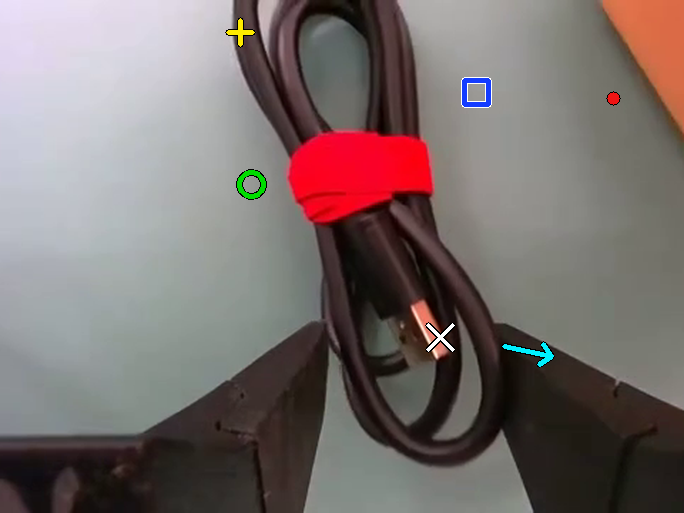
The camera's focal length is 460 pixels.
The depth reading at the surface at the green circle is 13.0 cm.
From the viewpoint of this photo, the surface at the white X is 9.7 cm away.
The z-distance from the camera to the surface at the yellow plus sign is 10.8 cm.
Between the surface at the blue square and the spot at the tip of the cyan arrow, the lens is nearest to the spot at the tip of the cyan arrow.
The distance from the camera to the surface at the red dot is 12.2 cm.
